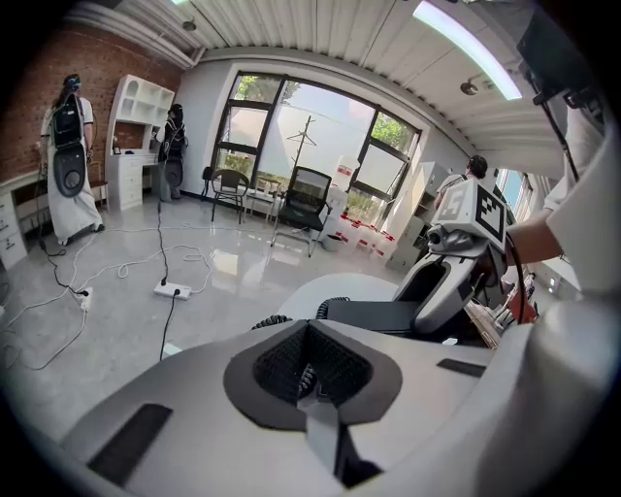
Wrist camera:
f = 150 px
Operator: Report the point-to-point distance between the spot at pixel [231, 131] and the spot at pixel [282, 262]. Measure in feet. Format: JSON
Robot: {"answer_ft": 8.4}
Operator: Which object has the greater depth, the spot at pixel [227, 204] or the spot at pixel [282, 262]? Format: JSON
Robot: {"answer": "spot at pixel [227, 204]"}
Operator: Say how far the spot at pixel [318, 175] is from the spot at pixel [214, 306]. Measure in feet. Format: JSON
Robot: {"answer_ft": 5.6}
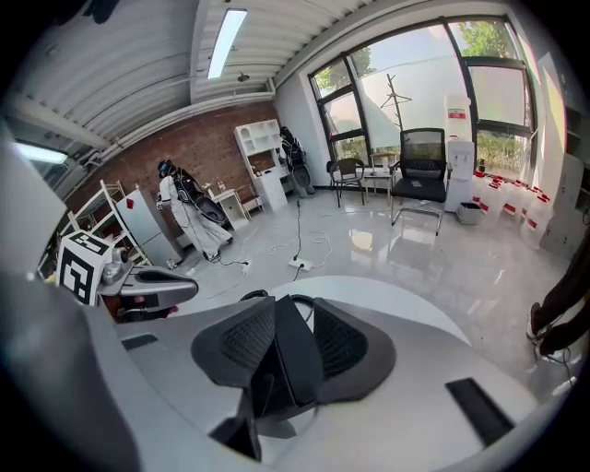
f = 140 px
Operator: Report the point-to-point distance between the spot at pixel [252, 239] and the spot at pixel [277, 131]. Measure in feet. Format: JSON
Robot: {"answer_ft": 8.4}
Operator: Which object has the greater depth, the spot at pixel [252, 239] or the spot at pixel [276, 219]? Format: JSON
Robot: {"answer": "spot at pixel [276, 219]"}
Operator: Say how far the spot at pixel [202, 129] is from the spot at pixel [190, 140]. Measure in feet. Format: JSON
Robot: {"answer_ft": 1.1}
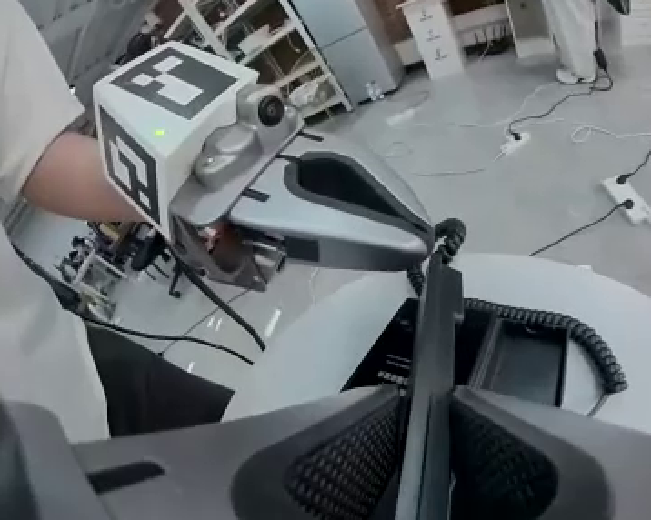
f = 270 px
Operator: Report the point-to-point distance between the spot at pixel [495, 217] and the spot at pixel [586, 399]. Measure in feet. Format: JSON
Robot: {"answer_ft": 3.4}
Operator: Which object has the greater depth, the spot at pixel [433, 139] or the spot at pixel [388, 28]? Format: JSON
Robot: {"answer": "spot at pixel [388, 28]"}
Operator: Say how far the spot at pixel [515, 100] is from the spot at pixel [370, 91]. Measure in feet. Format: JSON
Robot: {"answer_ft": 4.9}
